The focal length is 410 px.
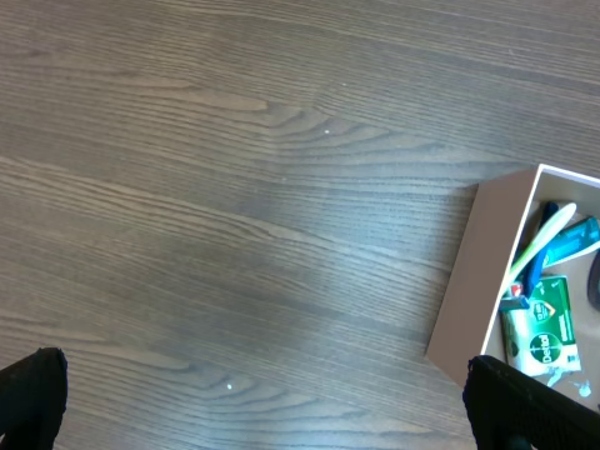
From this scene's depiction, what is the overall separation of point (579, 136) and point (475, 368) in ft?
1.42

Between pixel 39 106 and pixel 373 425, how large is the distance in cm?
49.4

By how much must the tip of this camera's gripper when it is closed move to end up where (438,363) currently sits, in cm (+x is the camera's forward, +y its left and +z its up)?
(28.8, -13.5, -9.3)

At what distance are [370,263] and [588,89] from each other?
0.28m

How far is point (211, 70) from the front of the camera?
1.415 feet

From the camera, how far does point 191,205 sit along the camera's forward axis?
1.392ft

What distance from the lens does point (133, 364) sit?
1.363ft

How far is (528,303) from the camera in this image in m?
0.39

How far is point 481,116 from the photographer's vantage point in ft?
1.41

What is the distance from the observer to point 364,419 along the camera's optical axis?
1.362ft

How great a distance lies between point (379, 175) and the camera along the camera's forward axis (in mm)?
427

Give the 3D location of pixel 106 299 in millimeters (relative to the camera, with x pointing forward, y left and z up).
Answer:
(419, 207, -79)

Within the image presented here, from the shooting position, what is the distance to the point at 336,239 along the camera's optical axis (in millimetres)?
424

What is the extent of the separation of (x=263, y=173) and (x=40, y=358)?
0.35 metres

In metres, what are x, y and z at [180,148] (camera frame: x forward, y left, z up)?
(0.427, 0.128, 0.082)

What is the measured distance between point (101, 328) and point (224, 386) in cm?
14.5

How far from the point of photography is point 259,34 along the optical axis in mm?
433

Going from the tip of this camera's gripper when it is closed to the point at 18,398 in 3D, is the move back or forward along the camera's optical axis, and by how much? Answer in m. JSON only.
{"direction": "back", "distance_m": 0.022}

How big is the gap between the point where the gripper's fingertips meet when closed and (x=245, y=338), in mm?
337

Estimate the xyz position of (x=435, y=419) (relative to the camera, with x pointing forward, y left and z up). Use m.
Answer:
(0.416, -0.136, -0.196)

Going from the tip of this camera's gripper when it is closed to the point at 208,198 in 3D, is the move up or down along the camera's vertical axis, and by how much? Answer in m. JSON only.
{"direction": "up", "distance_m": 0.063}

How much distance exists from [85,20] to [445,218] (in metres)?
0.45
